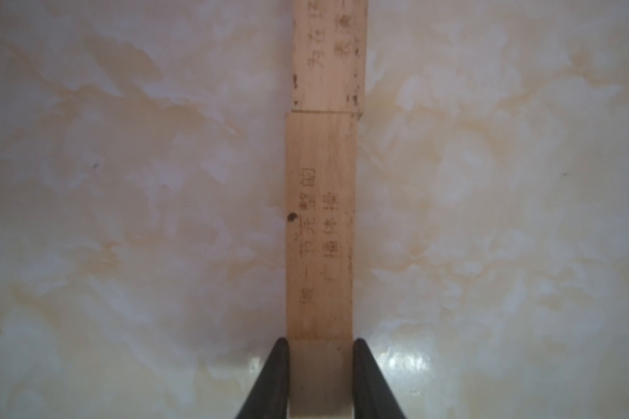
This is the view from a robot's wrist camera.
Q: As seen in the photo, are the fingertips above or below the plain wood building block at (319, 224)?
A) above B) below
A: B) below
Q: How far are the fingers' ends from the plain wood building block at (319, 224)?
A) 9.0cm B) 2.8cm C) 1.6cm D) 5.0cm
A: D) 5.0cm
